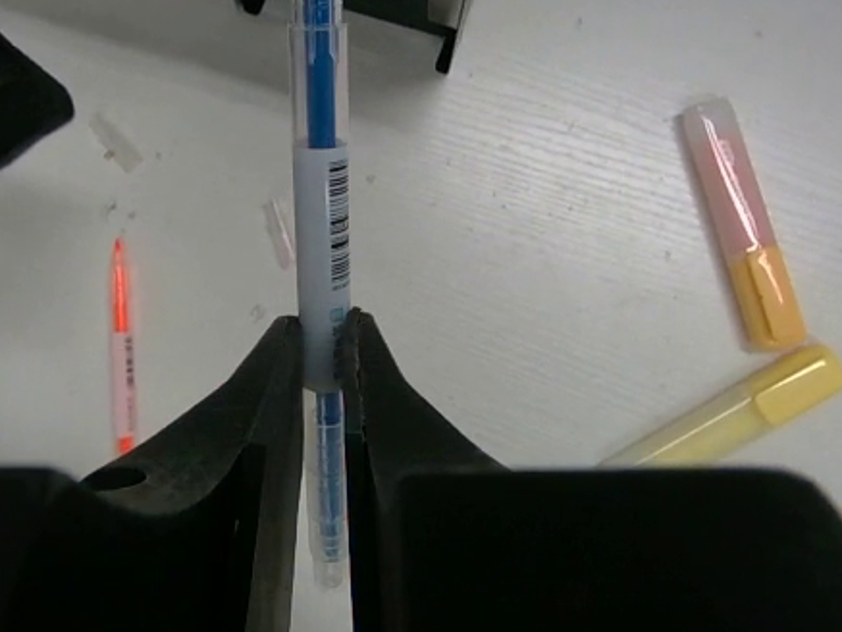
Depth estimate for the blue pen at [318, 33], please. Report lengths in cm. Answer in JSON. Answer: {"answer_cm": 12}
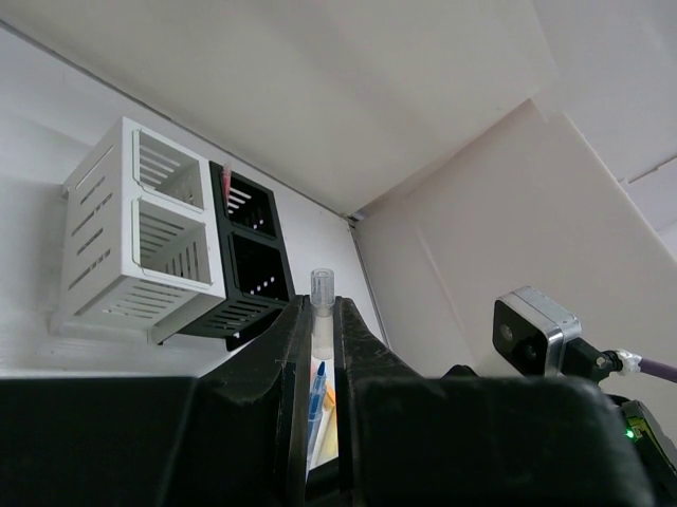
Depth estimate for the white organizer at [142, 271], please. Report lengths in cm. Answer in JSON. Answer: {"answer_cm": 35}
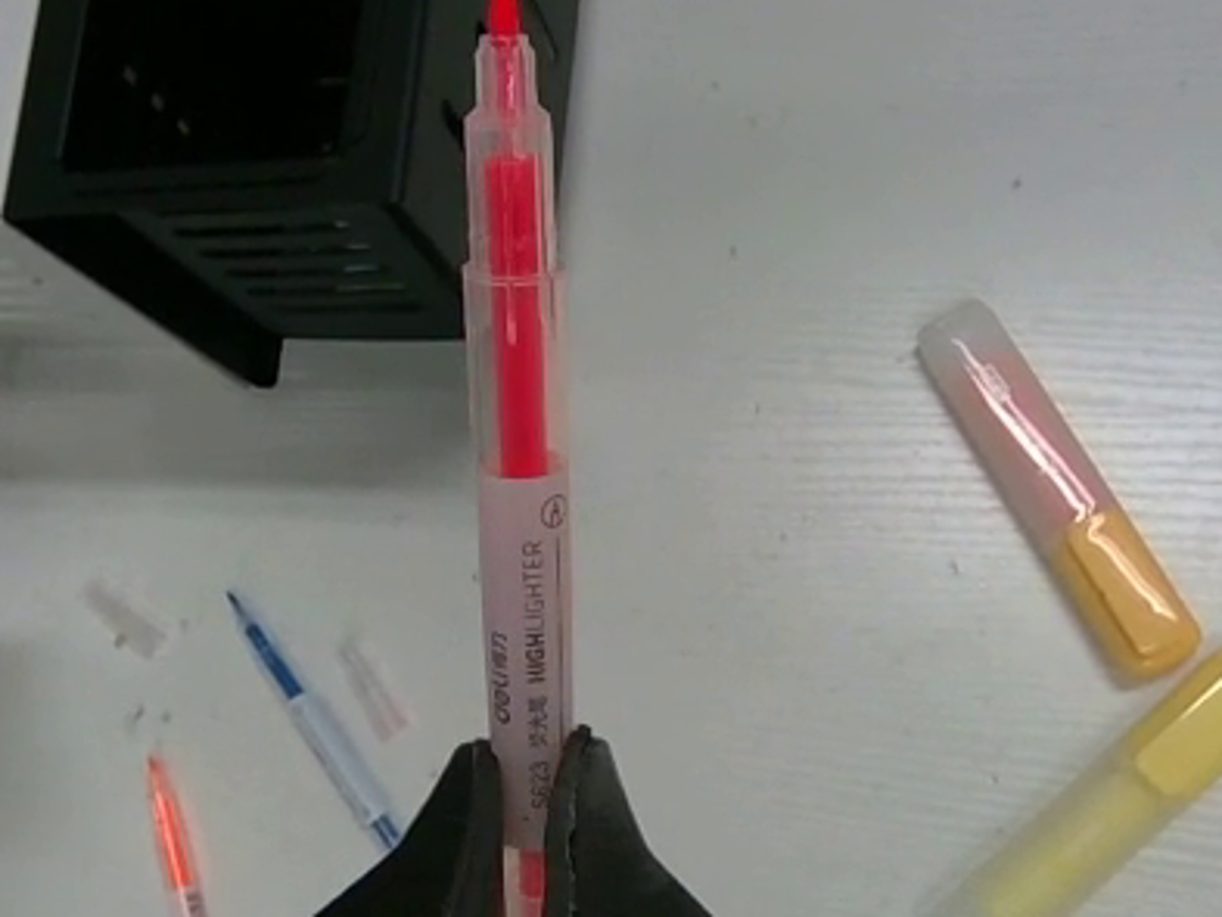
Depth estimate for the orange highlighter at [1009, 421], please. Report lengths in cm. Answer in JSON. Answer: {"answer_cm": 35}
